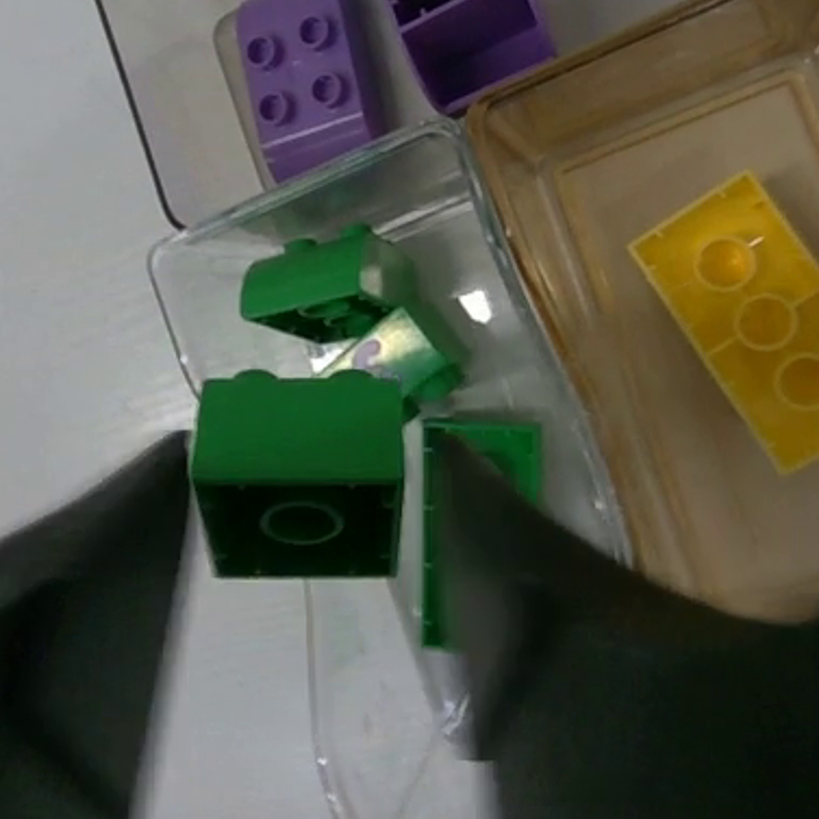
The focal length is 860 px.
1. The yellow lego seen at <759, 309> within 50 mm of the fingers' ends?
No.
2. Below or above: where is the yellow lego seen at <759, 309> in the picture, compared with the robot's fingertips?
In the picture, the yellow lego seen at <759, 309> is above the robot's fingertips.
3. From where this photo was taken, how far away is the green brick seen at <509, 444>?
Roughly 225 mm.
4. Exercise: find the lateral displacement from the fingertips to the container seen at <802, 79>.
Roughly 116 mm right.
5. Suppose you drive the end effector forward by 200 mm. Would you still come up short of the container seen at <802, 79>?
No.
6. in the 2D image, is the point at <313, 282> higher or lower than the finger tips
In the 2D image, the point at <313, 282> appears higher than the finger tips.
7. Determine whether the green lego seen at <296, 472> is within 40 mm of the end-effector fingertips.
Yes.
